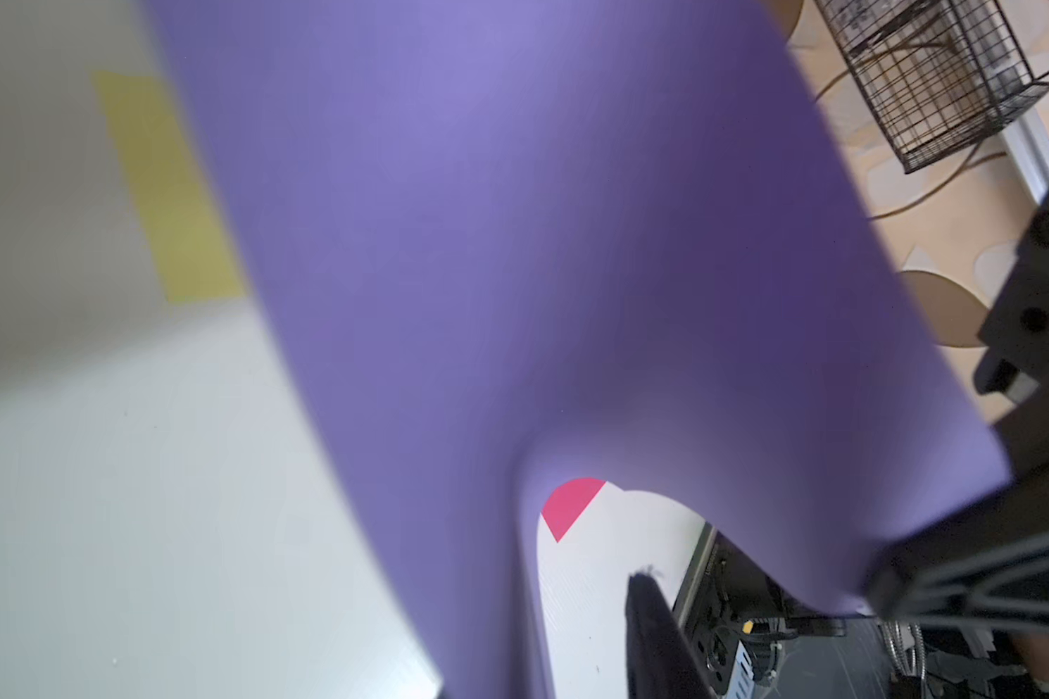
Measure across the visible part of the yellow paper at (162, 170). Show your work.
Physical size ≈ 14.4 cm
Opposite edges: (128, 76), (209, 299)
Apparent size = √((209 − 128)² + (299 − 76)²) = 237 px
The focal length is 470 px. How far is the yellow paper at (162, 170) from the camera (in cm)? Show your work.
Depth = focal length × physical size / apparent size = 470 × 14.4 / 237 = 28.6 cm
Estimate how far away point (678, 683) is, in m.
0.067
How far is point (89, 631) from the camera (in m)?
0.209
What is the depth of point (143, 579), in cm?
22.5
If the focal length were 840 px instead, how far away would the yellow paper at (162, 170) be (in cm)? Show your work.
Depth = focal length × physical size / apparent size = 840 × 14.4 / 237 = 51.0 cm
